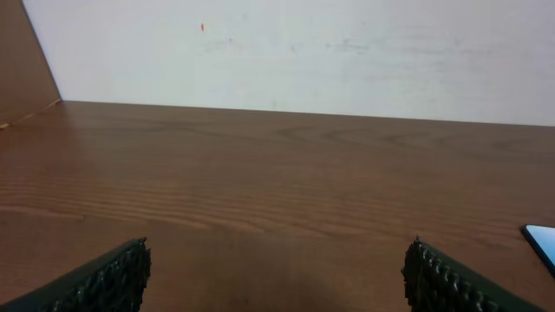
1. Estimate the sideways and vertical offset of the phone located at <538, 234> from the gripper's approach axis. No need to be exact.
To center the phone located at <538, 234> on the tool axis, the gripper moves 30 centimetres right and 15 centimetres down.
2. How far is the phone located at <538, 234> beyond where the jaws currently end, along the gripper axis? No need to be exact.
The axial distance from the jaws to the phone located at <538, 234> is 18 centimetres.
